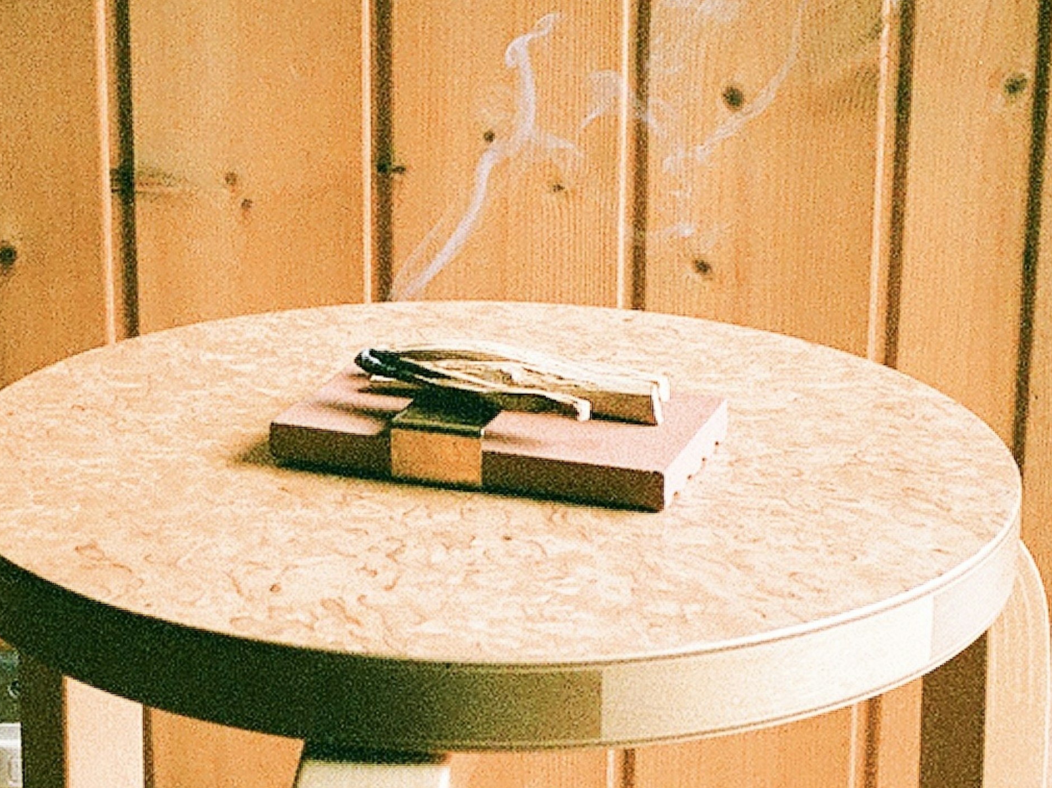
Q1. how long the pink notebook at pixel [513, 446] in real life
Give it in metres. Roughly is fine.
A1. approximately 0.15 metres

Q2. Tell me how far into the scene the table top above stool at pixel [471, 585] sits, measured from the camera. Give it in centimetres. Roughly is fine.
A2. approximately 83 centimetres

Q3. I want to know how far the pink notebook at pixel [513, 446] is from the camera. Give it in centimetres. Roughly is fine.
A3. approximately 91 centimetres

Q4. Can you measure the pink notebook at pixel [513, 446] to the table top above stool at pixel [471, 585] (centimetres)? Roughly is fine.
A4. approximately 9 centimetres

